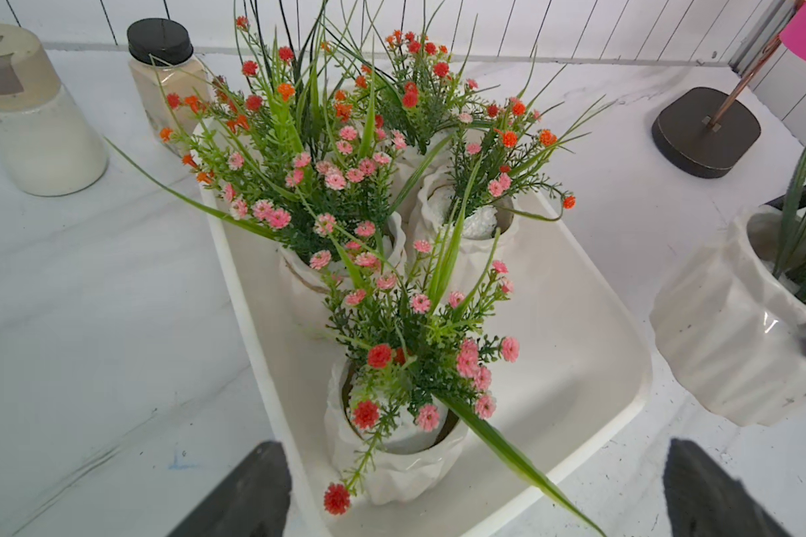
can u tell if the box seen at (567, 346) is left or right of gripper -> right
Measure the sideways offset of the pot seen at (726, 332) from the jaws. (in cm) -> right: 12.9
If the end effector travels 40 cm straight along where it's pointed, does it stop short of the box seen at (567, 346)? (yes/no) -> No.
